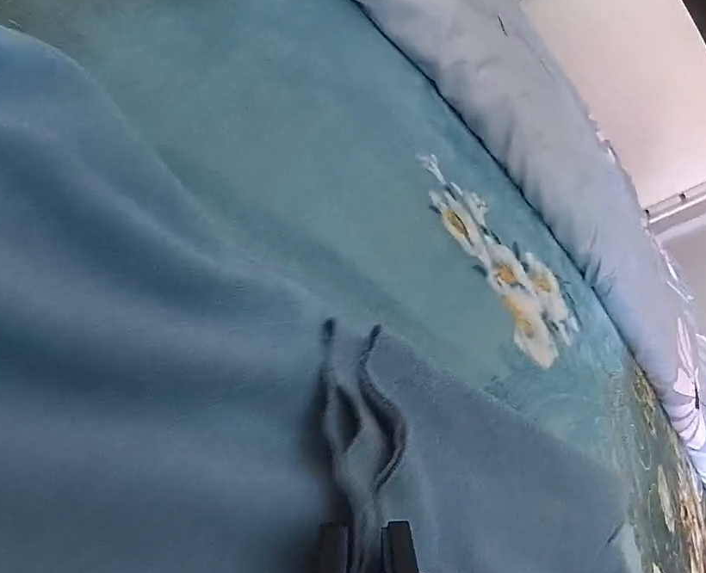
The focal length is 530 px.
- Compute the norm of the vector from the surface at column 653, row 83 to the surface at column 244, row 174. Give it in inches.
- 74.5 in.
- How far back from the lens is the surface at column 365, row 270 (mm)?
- 261 mm.
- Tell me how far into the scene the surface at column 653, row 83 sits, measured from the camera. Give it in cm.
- 158.4 cm.
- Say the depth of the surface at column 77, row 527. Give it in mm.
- 85 mm.
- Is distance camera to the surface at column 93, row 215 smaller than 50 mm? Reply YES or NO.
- NO.
